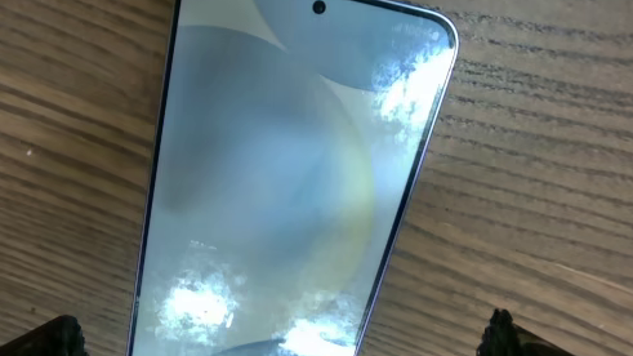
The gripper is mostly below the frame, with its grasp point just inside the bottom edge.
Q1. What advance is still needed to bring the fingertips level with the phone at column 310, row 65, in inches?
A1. 1.7

